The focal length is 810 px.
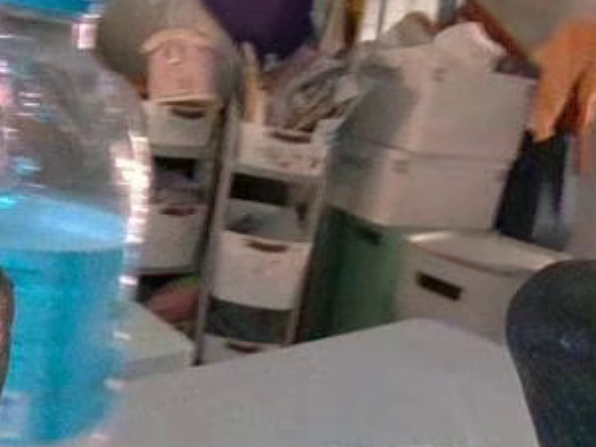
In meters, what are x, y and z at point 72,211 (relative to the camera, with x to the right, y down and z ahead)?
(-0.050, -0.003, 0.176)

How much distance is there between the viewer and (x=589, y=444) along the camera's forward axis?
0.085 meters

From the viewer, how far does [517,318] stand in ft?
0.324

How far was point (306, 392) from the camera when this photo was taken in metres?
0.471

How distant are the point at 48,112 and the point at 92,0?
0.030m

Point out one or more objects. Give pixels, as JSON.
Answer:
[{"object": "water bottle", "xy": [28, 297]}]

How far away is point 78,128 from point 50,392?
6.1 centimetres

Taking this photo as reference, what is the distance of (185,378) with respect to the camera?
448mm

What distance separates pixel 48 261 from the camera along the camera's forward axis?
173 millimetres

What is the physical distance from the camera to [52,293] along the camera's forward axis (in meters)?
0.174

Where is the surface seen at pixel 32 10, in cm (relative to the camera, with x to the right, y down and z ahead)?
(-5.9, -4.7, 17.7)

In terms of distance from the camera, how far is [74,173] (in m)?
0.177

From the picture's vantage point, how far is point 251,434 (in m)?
0.402
